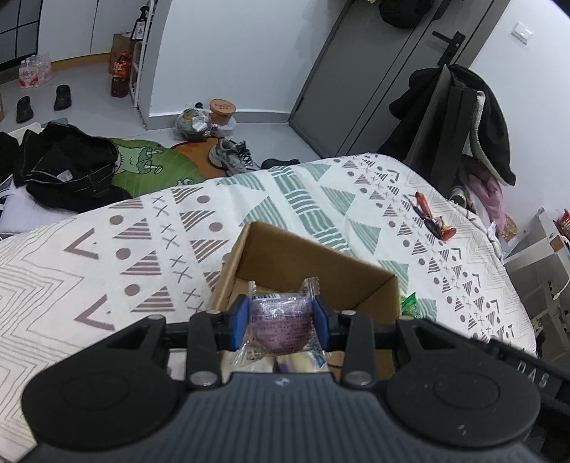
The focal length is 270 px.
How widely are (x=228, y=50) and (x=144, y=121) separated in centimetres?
54.0

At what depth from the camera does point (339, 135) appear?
140.9 cm

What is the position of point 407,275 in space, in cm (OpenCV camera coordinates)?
(21.1, 6.5, 40.7)

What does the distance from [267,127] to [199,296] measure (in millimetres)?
1457

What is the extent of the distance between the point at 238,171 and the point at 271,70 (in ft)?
2.260

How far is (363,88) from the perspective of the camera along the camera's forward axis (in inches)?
46.95

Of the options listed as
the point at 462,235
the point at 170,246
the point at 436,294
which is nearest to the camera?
the point at 170,246

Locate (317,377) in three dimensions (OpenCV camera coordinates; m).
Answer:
(0.009, 0.035, 0.060)

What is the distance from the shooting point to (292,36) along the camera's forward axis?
1111 millimetres

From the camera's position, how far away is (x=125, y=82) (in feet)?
3.759

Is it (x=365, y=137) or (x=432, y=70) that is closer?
(x=432, y=70)

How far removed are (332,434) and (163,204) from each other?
1.095 ft

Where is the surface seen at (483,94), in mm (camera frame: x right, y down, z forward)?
(626, -440, 549)

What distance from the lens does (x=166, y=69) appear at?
0.931 meters

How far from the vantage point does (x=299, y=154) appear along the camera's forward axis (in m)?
1.466

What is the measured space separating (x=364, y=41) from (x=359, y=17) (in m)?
0.167

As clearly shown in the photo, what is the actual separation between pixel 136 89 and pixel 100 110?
9.52 inches

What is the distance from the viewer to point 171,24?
75.7cm

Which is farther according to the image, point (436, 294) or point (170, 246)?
point (436, 294)

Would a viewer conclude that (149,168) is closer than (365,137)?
Yes

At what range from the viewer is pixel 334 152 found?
57.67 inches

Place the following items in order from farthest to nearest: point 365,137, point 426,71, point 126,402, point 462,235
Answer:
point 365,137
point 426,71
point 462,235
point 126,402

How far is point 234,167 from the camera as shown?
3.456ft
